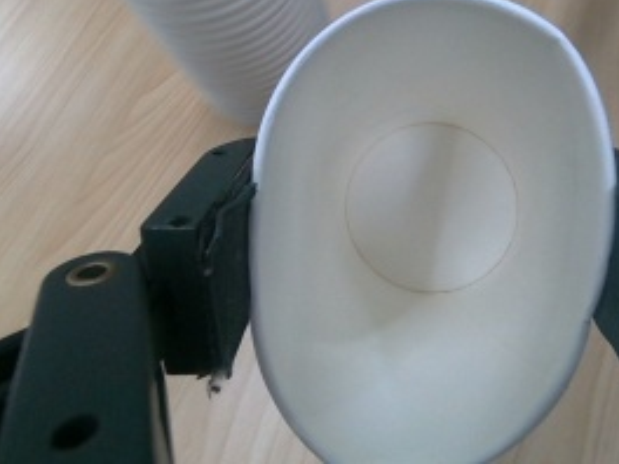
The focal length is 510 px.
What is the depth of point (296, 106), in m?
0.095
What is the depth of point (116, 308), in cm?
6.5
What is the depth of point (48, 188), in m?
0.250
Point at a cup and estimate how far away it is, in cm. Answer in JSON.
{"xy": [430, 254], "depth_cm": 13.4}
